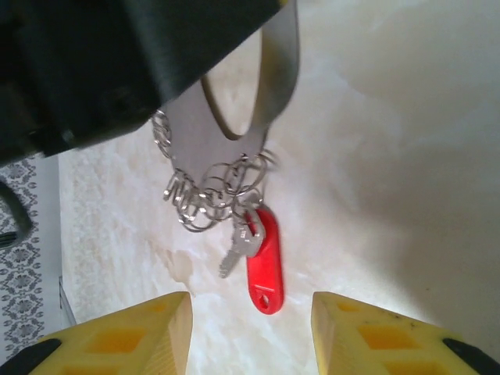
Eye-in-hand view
3 centimetres forward along the gripper axis — would that still leave it short of the key? Return JSON. -> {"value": true}
How far across, left or right, is the key from the jaws? (Unit: centimetres) Return JSON. Use signs: + is right. -> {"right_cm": -0.1}
